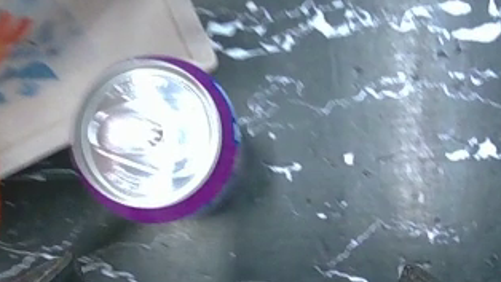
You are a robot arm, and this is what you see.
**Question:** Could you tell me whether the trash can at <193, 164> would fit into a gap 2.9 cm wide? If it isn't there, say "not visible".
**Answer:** not visible

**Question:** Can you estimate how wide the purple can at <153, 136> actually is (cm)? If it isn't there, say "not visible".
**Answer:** about 6.2 cm

